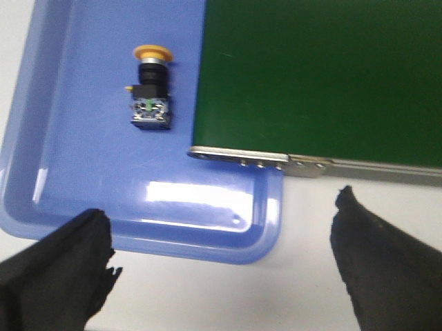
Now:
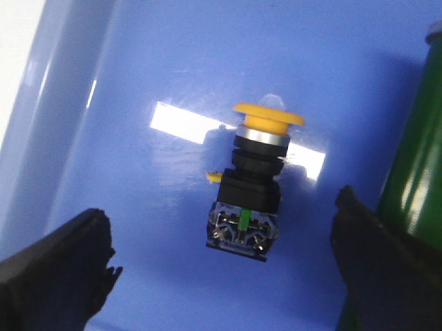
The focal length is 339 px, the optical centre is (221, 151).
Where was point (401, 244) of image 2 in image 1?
on the gripper
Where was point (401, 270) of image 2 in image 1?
on the gripper
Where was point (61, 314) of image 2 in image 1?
on the gripper
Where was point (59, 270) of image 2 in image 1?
on the gripper
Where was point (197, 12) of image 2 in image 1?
[110, 19]
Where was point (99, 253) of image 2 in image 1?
on the gripper
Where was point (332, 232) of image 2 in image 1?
on the gripper
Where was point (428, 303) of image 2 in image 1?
on the gripper
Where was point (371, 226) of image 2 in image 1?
on the gripper
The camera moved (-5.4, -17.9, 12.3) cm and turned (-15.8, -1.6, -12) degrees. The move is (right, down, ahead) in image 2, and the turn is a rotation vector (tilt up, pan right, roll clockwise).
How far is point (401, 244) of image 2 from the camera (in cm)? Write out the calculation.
Same point in image 1: it moves with the camera, so can't triangulate
Depth ≈ 8.2 cm
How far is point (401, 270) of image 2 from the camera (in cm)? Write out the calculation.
Same point in image 1: it moves with the camera, so can't triangulate
Depth ≈ 7.5 cm
